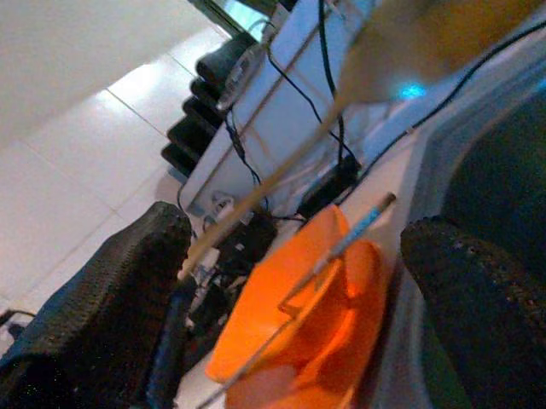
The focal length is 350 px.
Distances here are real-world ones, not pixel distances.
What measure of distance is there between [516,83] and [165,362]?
0.40 metres

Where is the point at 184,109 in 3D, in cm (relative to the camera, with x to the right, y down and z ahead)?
(-19.0, -20.0, 74.6)

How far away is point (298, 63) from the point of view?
49.2 centimetres

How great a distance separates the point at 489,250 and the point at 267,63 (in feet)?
1.57

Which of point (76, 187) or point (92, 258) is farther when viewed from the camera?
point (76, 187)

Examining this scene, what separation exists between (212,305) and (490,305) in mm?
549

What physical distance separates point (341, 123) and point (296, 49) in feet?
0.39

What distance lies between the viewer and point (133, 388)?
68 mm

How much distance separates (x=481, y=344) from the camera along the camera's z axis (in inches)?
2.76

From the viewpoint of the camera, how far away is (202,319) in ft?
1.87

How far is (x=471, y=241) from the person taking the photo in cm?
7.7

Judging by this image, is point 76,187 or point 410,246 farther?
point 76,187

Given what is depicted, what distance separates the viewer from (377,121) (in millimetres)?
509

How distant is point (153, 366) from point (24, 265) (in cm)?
71.3

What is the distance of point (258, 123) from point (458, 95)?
1.026 ft

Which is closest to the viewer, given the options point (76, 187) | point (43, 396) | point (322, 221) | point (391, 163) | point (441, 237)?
point (43, 396)

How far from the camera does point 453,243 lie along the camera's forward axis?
79 millimetres

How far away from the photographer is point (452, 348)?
81 millimetres

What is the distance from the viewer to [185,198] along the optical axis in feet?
2.84

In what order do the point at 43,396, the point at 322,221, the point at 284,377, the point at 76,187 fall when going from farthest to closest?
the point at 76,187 > the point at 322,221 > the point at 284,377 > the point at 43,396

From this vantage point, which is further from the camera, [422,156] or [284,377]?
[422,156]

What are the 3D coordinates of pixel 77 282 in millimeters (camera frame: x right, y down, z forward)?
(-37, 15, 64)

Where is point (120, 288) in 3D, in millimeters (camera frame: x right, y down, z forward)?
(-29, 17, 65)
